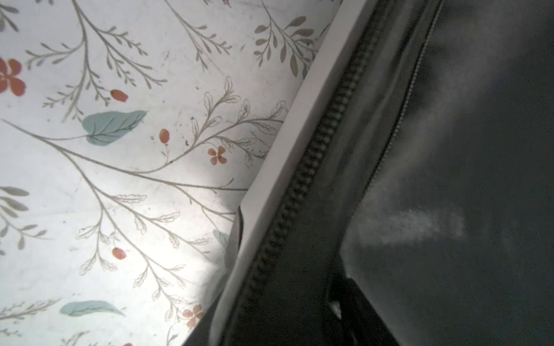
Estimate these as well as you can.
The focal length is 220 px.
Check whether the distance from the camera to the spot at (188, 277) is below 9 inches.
yes
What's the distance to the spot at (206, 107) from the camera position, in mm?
145
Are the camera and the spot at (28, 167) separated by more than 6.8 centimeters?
yes
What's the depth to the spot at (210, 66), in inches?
6
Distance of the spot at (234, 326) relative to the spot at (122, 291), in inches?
5
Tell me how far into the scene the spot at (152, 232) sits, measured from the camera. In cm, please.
15
